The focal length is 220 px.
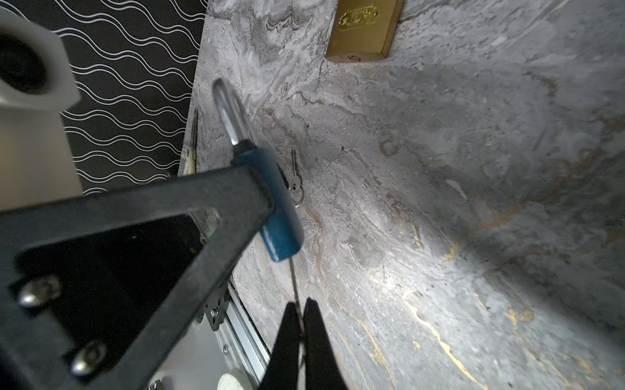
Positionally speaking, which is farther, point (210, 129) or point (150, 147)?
point (150, 147)

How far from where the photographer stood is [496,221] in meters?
0.119

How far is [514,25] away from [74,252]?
0.214 metres

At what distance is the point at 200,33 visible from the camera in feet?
1.638

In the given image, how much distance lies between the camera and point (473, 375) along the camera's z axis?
0.406 feet

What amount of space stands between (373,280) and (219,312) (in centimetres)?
25.9

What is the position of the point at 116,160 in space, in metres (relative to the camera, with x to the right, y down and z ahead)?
(-0.419, -0.063, 0.494)

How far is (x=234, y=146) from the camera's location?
0.069 metres

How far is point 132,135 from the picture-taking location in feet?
1.629

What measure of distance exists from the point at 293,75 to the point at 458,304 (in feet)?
0.779

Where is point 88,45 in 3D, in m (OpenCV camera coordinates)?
(-0.390, -0.248, 0.400)

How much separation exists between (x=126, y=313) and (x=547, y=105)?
197 mm

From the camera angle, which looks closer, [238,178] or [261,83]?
[238,178]

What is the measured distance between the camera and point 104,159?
1.578 feet

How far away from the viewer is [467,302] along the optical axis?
0.415 ft

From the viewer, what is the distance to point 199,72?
0.446m

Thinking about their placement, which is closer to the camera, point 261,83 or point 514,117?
point 514,117
